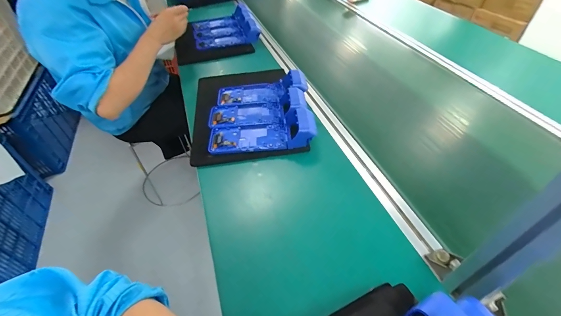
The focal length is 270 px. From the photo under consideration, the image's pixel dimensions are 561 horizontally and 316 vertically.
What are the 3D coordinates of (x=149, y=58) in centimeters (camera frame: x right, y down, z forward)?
(-36.5, -27.8, 75.7)

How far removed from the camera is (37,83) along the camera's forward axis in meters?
1.685

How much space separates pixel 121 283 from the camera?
0.952 feet

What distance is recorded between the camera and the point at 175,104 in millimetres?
1086

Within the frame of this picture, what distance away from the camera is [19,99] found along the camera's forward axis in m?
1.499

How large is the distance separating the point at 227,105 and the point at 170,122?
0.528m

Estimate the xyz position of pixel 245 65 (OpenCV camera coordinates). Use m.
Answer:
(-0.123, -0.323, 0.952)

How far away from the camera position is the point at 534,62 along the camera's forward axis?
5.059ft

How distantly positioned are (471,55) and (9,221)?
2689 mm

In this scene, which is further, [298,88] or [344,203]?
[298,88]

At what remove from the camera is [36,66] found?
1.645 m

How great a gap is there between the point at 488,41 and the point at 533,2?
0.392m

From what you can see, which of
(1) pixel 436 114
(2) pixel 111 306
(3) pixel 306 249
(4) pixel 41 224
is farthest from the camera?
(1) pixel 436 114

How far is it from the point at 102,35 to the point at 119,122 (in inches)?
15.69

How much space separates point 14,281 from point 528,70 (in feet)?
7.387

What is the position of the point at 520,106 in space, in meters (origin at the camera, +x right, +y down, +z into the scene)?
(0.597, -0.127, 0.677)

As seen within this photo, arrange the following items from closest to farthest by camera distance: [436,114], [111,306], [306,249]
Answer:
[111,306], [306,249], [436,114]

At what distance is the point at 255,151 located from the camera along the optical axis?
0.569 meters

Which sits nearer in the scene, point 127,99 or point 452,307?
point 452,307

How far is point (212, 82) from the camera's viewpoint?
795 mm

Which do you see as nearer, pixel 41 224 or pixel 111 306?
pixel 111 306

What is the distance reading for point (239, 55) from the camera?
950mm

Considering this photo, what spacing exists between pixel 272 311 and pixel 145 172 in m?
1.535
